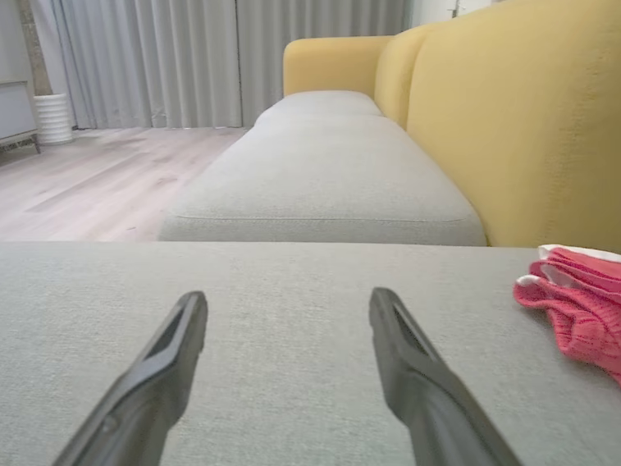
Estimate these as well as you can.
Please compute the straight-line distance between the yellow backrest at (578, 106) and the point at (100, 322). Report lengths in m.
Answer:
They're about 0.593 meters apart.
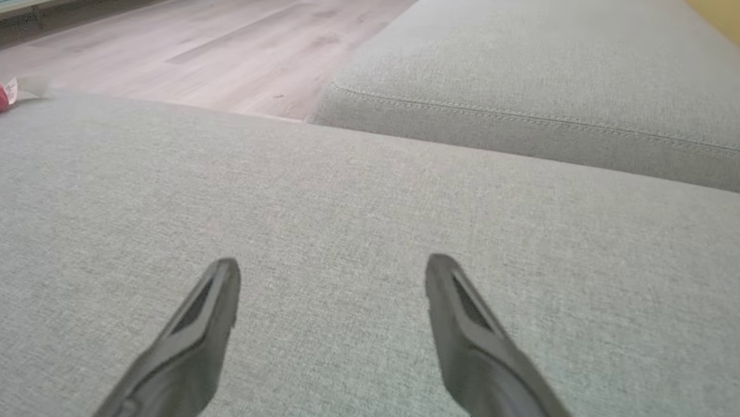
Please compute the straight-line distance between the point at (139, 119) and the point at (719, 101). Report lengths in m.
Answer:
They're about 0.565 meters apart.
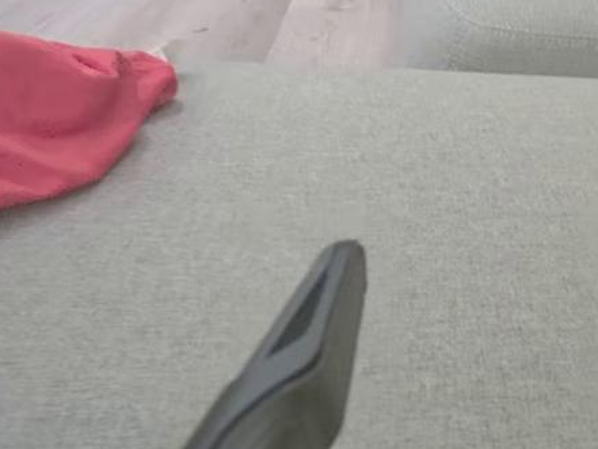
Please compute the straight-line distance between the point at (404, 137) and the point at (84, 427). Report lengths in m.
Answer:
They're about 0.201 meters apart.
